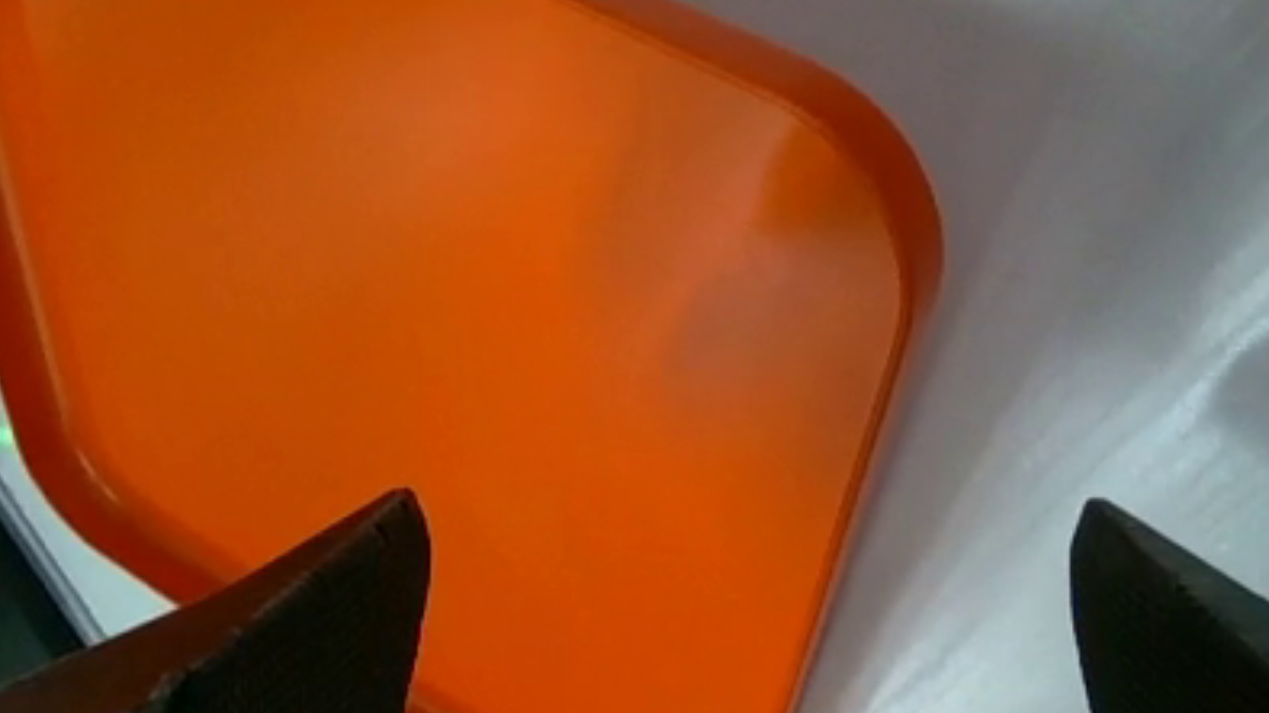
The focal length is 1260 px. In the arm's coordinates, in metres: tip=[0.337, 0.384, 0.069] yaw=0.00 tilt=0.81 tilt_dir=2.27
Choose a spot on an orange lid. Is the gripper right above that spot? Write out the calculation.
Orange lid: pixel (348, 197)
Spot straight below the gripper: (936, 418)
Offset right in the picture ~ -0.091 m
Offset up in the picture ~ 0.029 m
Picture right, in the arm's axes = (cos(yaw), sin(yaw)) = (cos(0.00), sin(0.00)) = (1.000, 0.000)
Picture up, in the arm's axes = (-sin(yaw), cos(yaw)) = (0.000, 1.000)
Move = offset right * picture right + offset up * picture up = -0.091 * (1.000, 0.000) + 0.029 * (0.000, 1.000) = (-0.091, 0.029) m
Goal = tip + move = (0.337, 0.384) + (-0.091, 0.029) = (0.246, 0.413) m
Distance to move = sqrt((-0.091)**2 + 0.029**2) = 0.096 m
Lined up (within 0.02 m)? 0.096 >= 0.02, so no
